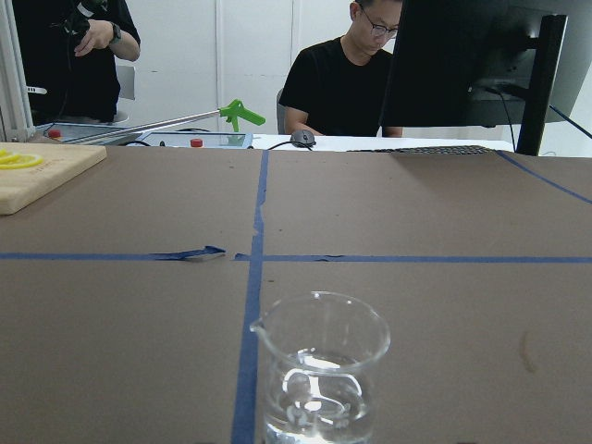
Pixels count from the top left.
Q: how far between the point at (40, 228) and the point at (278, 236)
I need it in m.
A: 0.217
Q: The point at (477, 326) — depth (m)?
A: 0.275
Q: How far back from the lens is the point at (40, 228) (m)?
A: 0.388
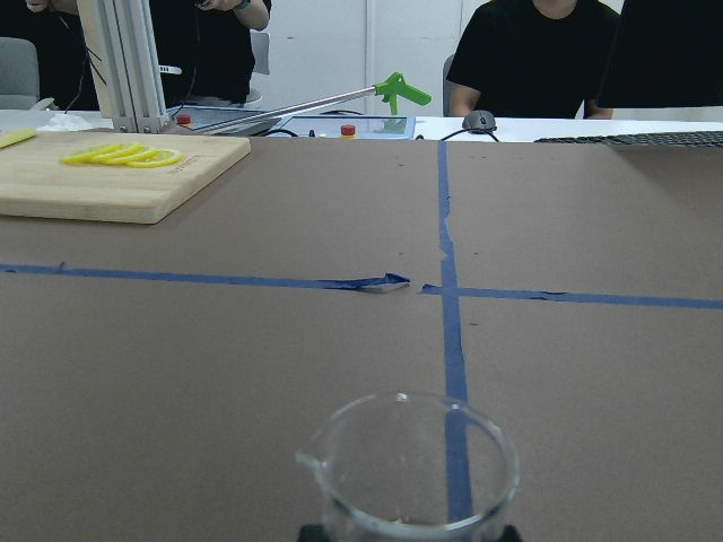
Q: how far between the point at (373, 375) and the point at (150, 412)
I need it in m.
A: 0.105
Q: The point at (130, 163) — depth (m)?
A: 0.519
Q: How far back from the lens is the point at (59, 224) (m)?
A: 0.434
